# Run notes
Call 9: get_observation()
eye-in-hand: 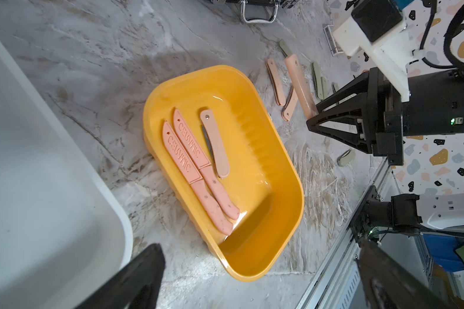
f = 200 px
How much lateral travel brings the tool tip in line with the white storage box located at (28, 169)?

Approximately 8.4 in left.

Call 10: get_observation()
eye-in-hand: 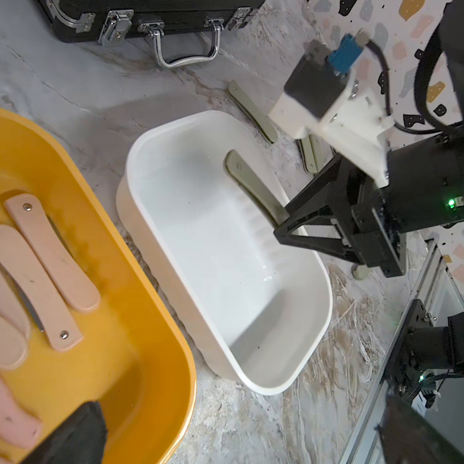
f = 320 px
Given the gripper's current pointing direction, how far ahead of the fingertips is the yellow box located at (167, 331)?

Approx. 4.7 in.

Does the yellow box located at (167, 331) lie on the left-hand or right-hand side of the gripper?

The answer is left.

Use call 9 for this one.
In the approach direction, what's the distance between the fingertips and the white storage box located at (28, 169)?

3.4 in in the pointing direction.

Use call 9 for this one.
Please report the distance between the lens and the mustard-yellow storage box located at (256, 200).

The camera is 13.1 in from the mustard-yellow storage box located at (256, 200).

